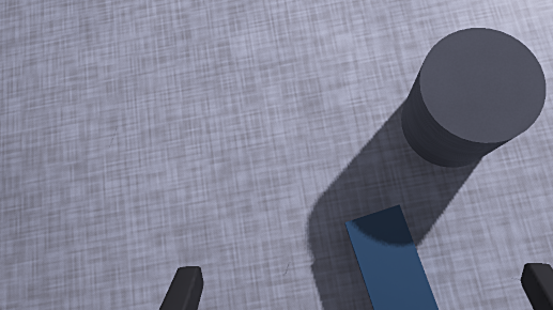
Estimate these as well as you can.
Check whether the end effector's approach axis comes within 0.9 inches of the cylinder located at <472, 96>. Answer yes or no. No
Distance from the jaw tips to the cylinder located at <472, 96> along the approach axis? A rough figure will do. Approximately 8 centimeters.
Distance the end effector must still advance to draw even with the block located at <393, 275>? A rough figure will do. It's 6 centimeters.
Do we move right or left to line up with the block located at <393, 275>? Right!
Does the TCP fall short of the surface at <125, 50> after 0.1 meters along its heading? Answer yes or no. Yes
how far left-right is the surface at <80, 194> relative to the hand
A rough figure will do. 14 centimeters to the left.
